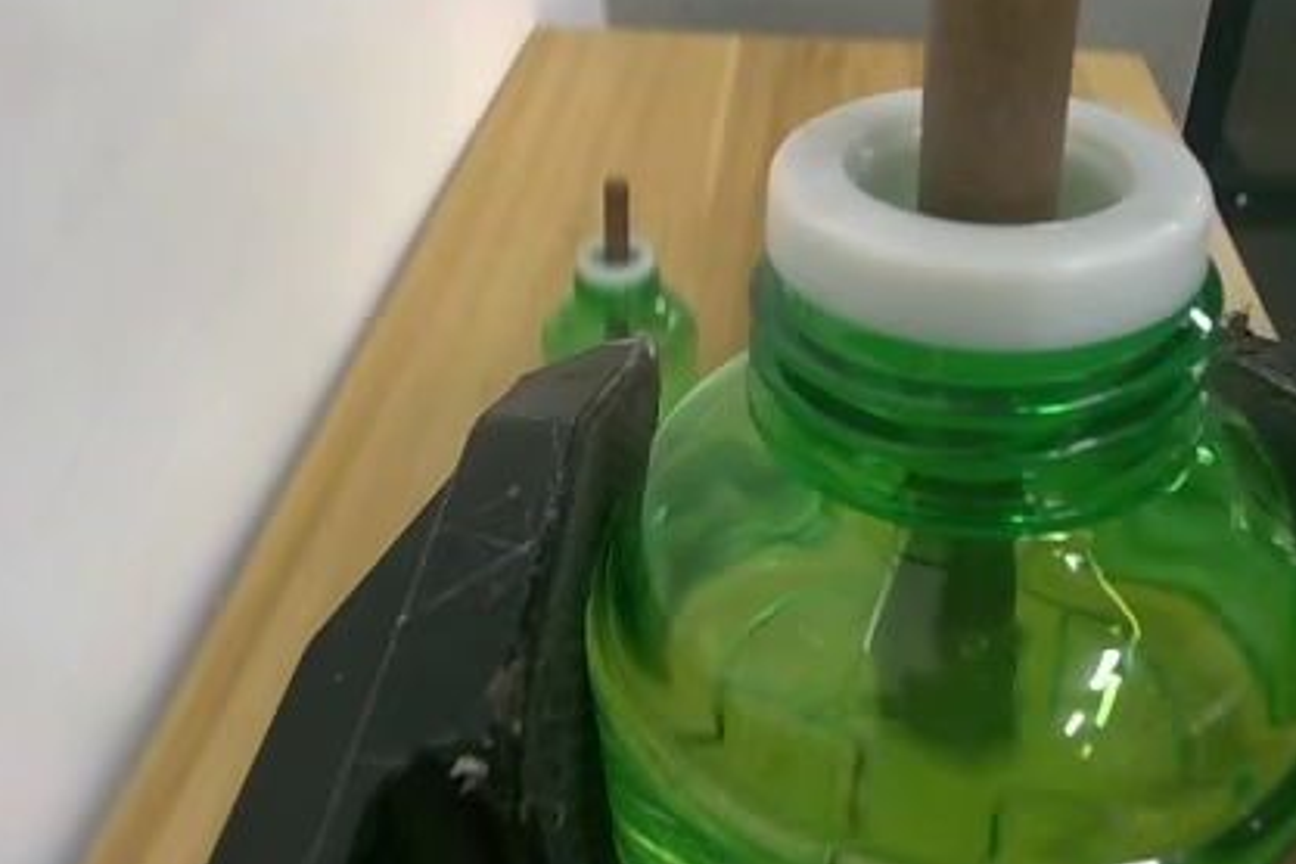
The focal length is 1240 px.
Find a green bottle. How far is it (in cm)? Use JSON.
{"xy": [620, 299], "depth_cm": 33.2}
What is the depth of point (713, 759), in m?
0.065
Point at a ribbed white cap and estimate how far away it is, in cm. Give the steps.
Position in the image: (1089, 275)
Opposite edges: (770, 208), (1207, 238)
Span in pixels = sqrt((1207 - 770)**2 + (238 - 208)**2) = 438 px
Real span ~ 2.3 cm
Distance from the camera = focal length * real span / span in pixels = 1240 * 2.3 / 438 = 6.5 cm
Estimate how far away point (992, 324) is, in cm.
6.1
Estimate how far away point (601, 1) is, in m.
0.726
